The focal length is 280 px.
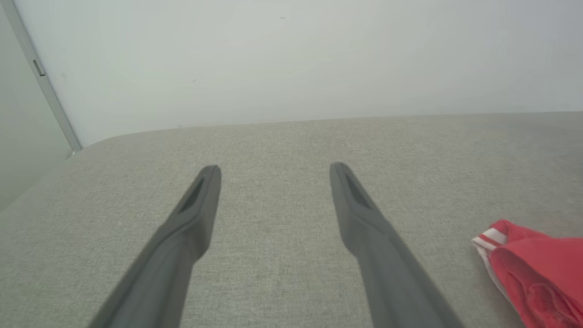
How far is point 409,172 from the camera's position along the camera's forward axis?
1.080 feet

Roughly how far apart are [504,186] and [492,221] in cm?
6.8

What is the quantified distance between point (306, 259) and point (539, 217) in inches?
8.87

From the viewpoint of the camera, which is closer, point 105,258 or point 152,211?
point 105,258

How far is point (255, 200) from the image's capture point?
0.30m

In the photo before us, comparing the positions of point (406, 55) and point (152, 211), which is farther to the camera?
point (406, 55)

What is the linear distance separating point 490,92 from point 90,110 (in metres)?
0.98

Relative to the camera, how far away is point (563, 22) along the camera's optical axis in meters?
0.56

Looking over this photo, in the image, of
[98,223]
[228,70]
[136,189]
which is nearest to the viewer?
[98,223]

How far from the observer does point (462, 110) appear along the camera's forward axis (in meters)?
0.67

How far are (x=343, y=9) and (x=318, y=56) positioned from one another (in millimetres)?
104

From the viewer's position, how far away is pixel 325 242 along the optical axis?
0.820 ft

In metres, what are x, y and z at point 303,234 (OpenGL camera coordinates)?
(0.011, -0.065, -0.259)

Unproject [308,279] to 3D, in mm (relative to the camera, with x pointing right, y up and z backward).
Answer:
(14, -91, -223)

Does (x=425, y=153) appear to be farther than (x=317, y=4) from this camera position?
No

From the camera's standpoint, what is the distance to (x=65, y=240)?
0.27m

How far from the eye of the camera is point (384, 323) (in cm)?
6.2

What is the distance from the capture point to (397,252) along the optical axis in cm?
6.8

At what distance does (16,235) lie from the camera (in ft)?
0.95

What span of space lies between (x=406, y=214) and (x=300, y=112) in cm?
44.7

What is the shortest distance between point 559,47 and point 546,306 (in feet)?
2.31

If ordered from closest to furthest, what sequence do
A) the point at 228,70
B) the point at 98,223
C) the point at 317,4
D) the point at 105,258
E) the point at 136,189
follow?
the point at 105,258
the point at 98,223
the point at 136,189
the point at 317,4
the point at 228,70

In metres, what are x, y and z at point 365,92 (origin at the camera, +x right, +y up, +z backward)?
(0.174, 0.168, -0.644)
